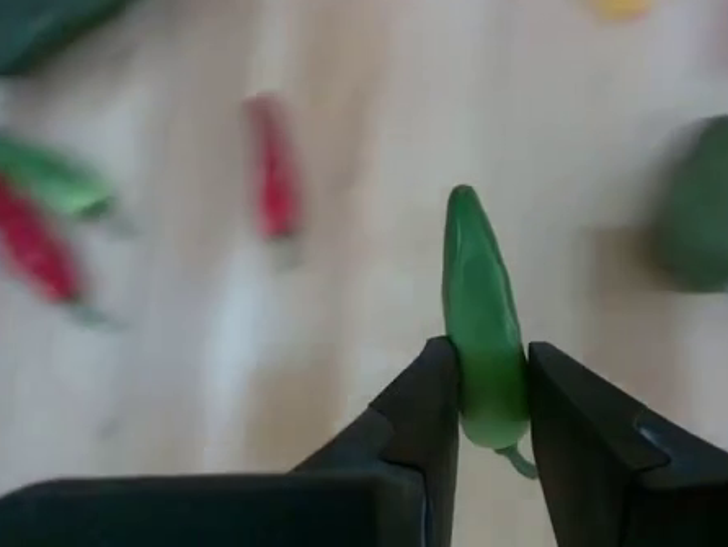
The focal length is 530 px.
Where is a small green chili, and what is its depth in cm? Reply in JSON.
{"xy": [479, 319], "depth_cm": 10.2}
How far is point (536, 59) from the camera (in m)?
0.218
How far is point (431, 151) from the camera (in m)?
0.207
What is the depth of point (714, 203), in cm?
17.7
